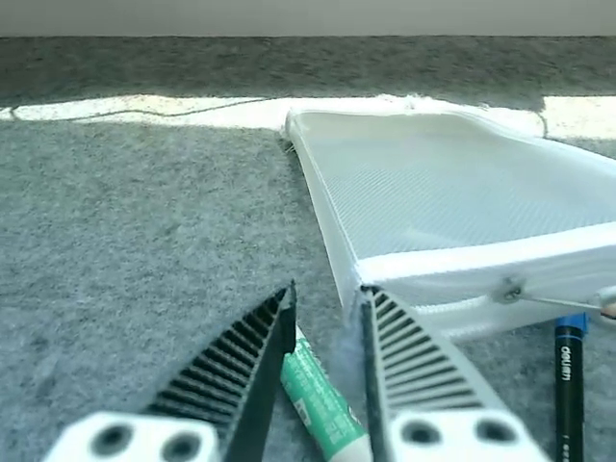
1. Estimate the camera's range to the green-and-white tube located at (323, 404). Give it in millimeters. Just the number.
175
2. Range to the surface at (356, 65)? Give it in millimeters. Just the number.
386
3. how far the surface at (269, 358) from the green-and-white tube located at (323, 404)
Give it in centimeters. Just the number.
8.7
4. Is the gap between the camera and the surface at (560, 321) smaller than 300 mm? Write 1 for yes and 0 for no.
1
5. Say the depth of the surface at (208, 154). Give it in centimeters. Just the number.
30.4
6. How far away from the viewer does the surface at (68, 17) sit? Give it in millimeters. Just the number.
409
